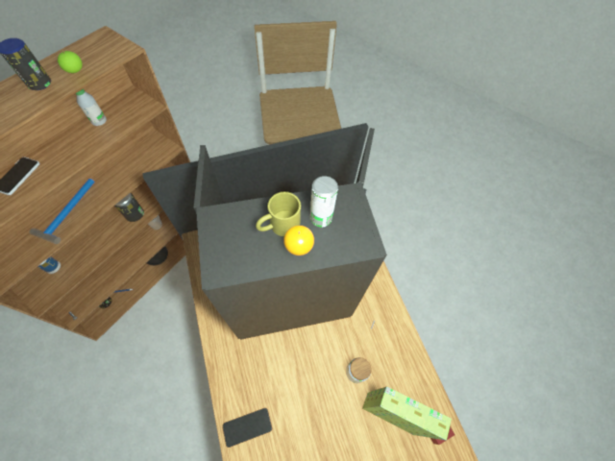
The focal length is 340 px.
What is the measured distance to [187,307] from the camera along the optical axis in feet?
6.14

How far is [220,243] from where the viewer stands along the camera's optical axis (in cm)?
78.4

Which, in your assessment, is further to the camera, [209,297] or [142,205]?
[142,205]

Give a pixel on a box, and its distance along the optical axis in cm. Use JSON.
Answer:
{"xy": [406, 413], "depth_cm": 86.7}

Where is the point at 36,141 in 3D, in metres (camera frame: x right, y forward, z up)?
(-0.934, 1.178, 0.306)

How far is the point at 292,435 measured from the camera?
107.0 cm

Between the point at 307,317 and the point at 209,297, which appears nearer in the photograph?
the point at 209,297

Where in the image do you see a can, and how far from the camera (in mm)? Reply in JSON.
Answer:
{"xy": [323, 201], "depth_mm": 712}

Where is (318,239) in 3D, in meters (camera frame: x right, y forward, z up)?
(0.026, 0.797, -0.021)

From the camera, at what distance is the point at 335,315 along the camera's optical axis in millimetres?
1181

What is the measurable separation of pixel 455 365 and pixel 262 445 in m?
1.16

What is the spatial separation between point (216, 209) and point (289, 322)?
490 mm

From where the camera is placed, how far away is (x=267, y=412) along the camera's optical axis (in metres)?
1.09

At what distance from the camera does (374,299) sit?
4.229ft

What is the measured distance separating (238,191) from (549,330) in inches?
72.02

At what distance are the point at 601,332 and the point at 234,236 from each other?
215.8 cm

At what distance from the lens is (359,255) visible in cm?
78.1

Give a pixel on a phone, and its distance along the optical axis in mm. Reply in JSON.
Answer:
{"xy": [246, 427], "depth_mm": 1068}

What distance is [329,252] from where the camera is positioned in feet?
2.57

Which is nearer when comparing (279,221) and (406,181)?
(279,221)

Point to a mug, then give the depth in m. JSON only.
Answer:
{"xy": [282, 209], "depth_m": 0.819}
